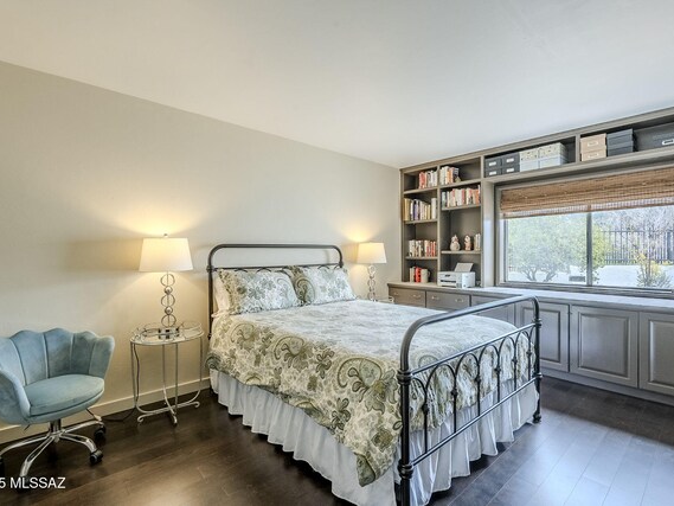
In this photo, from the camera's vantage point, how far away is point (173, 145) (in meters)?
3.21

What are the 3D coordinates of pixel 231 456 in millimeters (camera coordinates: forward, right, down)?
(2278, -673, 1305)

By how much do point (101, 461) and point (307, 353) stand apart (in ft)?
4.83

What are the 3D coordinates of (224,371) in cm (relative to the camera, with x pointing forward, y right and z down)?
(294, -93, 98)

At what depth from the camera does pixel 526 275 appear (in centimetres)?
436

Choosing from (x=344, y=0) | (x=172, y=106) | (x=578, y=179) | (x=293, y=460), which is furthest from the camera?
(x=578, y=179)

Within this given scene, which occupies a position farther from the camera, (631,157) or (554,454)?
(631,157)

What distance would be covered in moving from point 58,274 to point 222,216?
1.37 m

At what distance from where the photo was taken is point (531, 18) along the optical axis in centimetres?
192

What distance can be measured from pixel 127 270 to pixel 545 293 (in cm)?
412

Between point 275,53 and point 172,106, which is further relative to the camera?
point 172,106

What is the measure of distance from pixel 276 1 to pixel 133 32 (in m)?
0.93

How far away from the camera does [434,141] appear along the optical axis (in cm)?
406

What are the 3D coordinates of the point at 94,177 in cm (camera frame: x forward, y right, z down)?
(283, -192, -60)

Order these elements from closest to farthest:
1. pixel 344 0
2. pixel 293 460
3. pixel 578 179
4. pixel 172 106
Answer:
pixel 344 0 < pixel 293 460 < pixel 172 106 < pixel 578 179

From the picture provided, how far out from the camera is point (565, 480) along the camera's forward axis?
6.52 ft

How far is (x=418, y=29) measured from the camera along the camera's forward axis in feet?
6.65

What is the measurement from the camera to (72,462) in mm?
2234

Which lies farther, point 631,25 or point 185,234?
point 185,234

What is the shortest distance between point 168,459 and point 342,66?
9.27 ft

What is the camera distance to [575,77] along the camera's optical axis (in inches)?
100

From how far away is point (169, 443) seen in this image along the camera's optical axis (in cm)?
245

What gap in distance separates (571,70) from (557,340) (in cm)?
248
